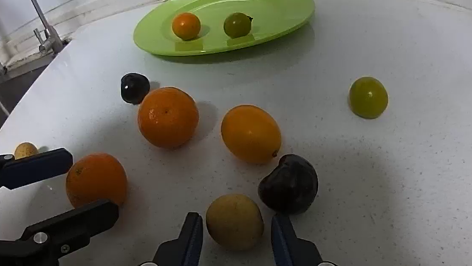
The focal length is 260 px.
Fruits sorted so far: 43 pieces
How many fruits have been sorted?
43 pieces

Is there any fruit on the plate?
Yes, there is.

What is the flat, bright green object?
A plate

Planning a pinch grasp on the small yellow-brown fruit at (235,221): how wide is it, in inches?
roughly 1.0 inches

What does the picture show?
Robot grippers reach over a white speckled counter with various small fruits scattered on it and a green plate behind them.

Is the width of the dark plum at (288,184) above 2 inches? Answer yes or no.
no

